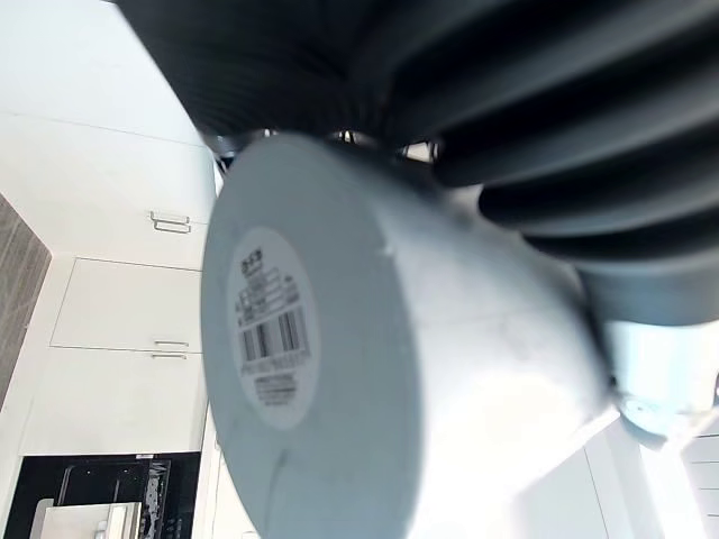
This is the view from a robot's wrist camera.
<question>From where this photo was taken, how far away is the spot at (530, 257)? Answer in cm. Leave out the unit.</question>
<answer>6.6</answer>
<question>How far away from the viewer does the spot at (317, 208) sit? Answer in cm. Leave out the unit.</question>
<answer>6.3</answer>
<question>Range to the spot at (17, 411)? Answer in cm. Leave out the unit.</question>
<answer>117.8</answer>
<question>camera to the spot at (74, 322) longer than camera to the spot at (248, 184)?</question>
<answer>Yes</answer>
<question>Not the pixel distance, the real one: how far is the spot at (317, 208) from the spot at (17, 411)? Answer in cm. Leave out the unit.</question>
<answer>173.7</answer>
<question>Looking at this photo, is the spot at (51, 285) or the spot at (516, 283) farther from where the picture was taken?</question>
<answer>spot at (51, 285)</answer>
